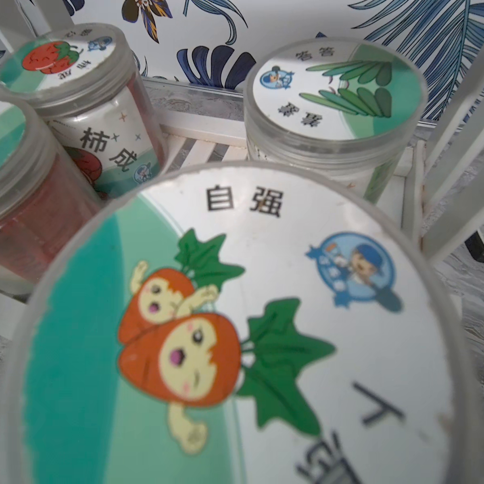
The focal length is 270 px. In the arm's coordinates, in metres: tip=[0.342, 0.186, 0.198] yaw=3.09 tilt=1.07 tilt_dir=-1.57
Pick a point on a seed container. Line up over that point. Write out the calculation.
Seed container: at (242, 335)
Going straight down, the gripper lands at: (242, 391)
Error right in the image ≈ 0.004 m
Error up in the image ≈ 0.006 m
Image right, in the arm's axes = (cos(yaw), sin(yaw)) = (cos(3.09), sin(3.09)) = (-0.999, 0.052)
Image up, in the arm's axes = (-sin(yaw), cos(yaw)) = (-0.052, -0.999)
Move = error right * image right + error up * image up = 0.004 * (-0.999, 0.052) + 0.006 * (-0.052, -0.999) = (-0.004, -0.006) m
Target = tip + move = (0.342, 0.186) + (-0.004, -0.006) = (0.338, 0.180) m
Length of the move = sqrt((-0.004)^2 + (-0.006)^2) = 0.007 m
Lined up to begin with (within 0.02 m)? 0.007 < 0.02, so yes
